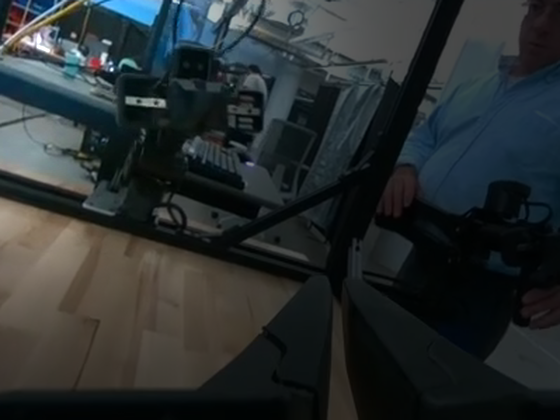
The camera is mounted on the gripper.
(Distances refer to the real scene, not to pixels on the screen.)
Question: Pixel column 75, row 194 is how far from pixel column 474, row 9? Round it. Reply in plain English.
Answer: Approximately 153in.

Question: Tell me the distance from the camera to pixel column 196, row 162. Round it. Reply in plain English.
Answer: I'd estimate 42in.

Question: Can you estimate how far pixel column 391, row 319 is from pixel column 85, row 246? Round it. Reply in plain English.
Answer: I get 23in.

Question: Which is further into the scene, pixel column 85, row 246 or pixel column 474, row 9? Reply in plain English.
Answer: Pixel column 474, row 9 is further away.

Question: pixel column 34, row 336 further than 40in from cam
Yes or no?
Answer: no

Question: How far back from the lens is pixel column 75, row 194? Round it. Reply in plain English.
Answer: Looks like 29in.

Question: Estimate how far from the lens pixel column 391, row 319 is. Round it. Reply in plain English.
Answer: That's 3in.

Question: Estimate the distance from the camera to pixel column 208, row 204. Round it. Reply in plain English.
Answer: It's about 41in away.

